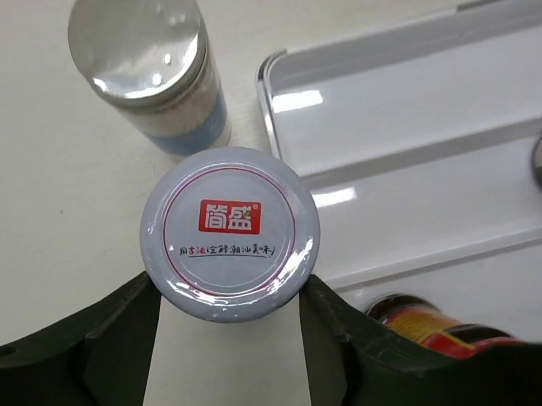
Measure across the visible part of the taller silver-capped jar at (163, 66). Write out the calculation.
Physical size ≈ 5.4 cm
Edges: (91, 86), (211, 54)
Size in pixels = √((211 - 91)² + (86 - 54)²) = 124 px
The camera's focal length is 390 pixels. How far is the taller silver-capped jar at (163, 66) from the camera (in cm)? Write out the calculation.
Depth = focal length · physical size / size in pixels = 390 · 5.4 / 124 = 17.0 cm
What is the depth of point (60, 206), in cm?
31.5
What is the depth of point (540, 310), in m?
0.295
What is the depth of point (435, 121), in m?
0.296
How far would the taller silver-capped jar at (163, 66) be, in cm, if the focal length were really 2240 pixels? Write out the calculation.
Depth = focal length · physical size / size in pixels = 2240 · 5.4 / 124 = 97.5 cm
